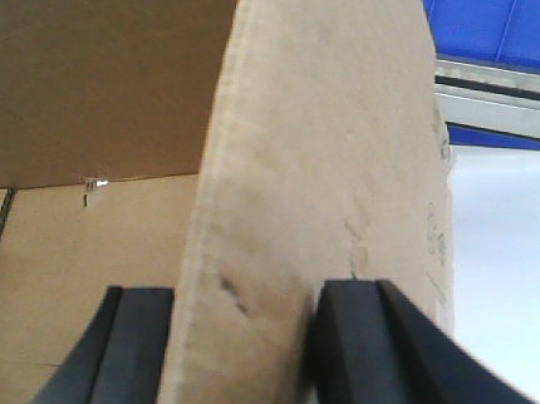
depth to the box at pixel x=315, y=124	0.11 m
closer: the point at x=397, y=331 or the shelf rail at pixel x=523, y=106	the point at x=397, y=331
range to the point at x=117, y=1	0.22 m
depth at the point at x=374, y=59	0.15 m
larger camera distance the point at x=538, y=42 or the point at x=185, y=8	the point at x=538, y=42
